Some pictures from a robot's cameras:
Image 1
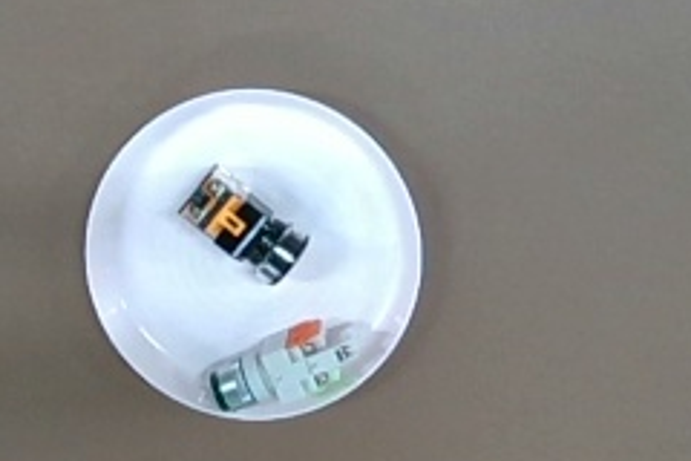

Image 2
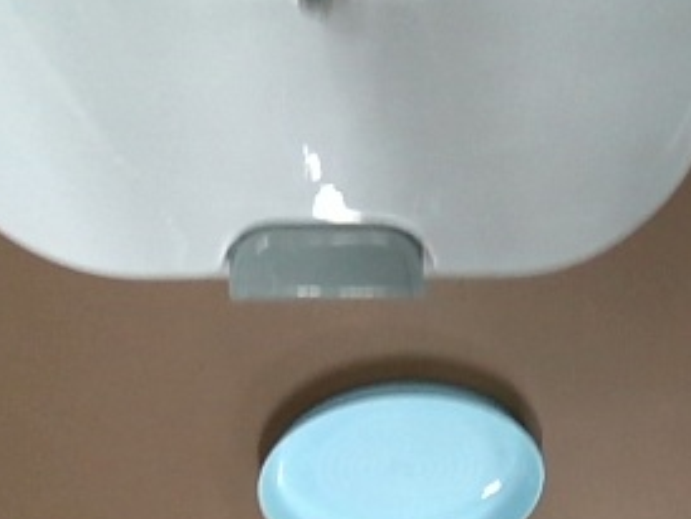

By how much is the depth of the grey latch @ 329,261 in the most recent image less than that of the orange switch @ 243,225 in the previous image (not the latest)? 277 millimeters.
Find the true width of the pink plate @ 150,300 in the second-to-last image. 187 millimeters.
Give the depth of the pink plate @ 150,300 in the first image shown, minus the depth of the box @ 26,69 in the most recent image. 368 millimeters.
